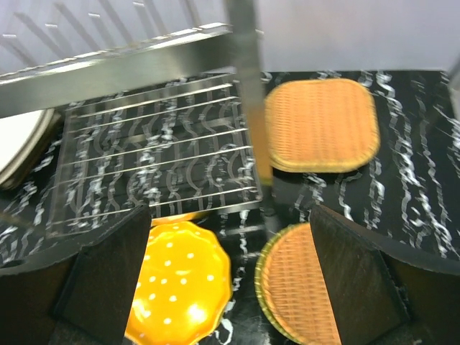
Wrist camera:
What is the fingertip distance to the tan woven-textured plate near (323,126)?
A) 72.0 cm
B) 44.6 cm
-> B
Looking at the image, is the orange scalloped plate near (182,295) situated on the gripper's left or right?
A) left
B) right
-> A
Estimate the distance between the camera and the orange scalloped plate near (182,295).
A) 43.9 cm
B) 30.0 cm
-> A
